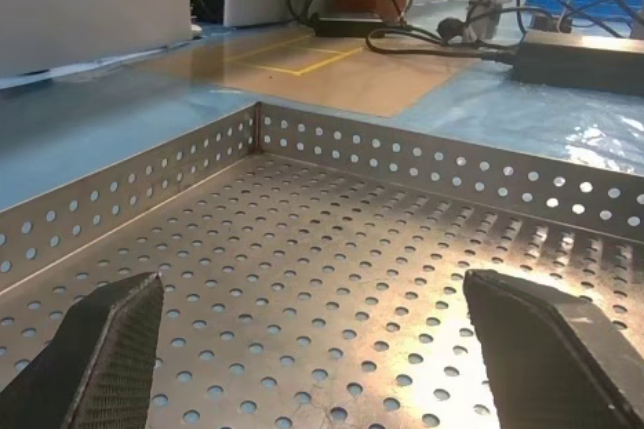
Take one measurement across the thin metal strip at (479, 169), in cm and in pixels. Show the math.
Real size ≈ 3.6 cm
Endpoints: (473, 201), (484, 146)
Apparent size = √((484 - 473)² + (201 - 146)²) = 56 px
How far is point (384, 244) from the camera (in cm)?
30.9
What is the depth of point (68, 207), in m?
0.284
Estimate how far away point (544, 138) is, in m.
0.465
